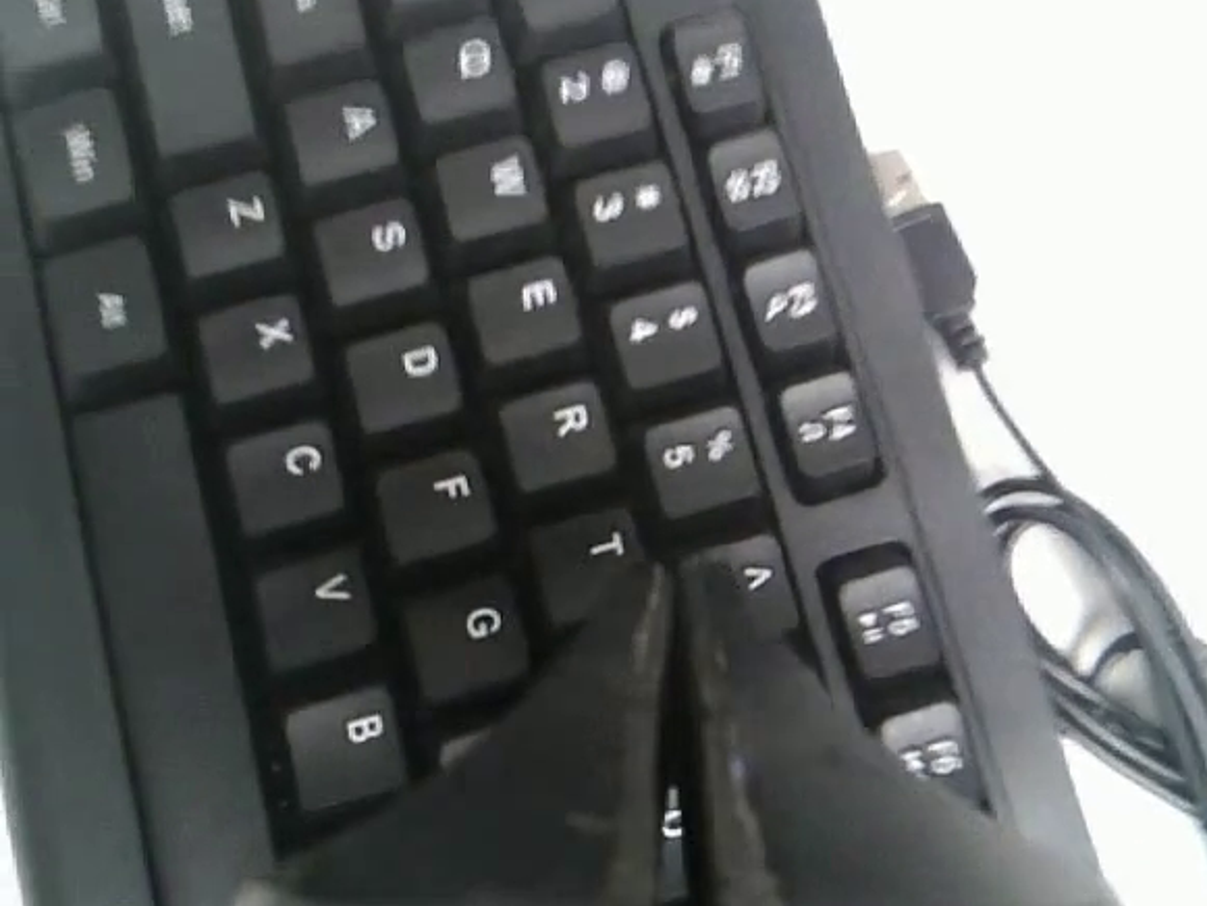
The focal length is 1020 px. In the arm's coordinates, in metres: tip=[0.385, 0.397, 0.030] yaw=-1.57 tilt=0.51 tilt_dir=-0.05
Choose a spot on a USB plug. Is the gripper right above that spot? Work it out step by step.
USB plug: at (925, 237)
Going straight down, the gripper lands at: (665, 669)
Error right in the picture ~ 0.042 m
Error up in the picture ~ 0.069 m
Picture right, in the arm's axes = (cos(yaw), sin(yaw)) = (cos(-1.57), sin(-1.57)) = (0.001, -1.000)
Picture up, in the arm's axes = (-sin(yaw), cos(yaw)) = (1.000, 0.001)
Move = error right * picture right + error up * picture up = 0.042 * (0.001, -1.000) + 0.069 * (1.000, 0.001) = (0.069, -0.042) m
Goal = tip + move = (0.385, 0.397) + (0.069, -0.042) = (0.454, 0.355) m
Distance to move = sqrt(0.069**2 + (-0.042)**2) = 0.081 m
Lined up (within 0.02 m)? 0.081 >= 0.02, so no
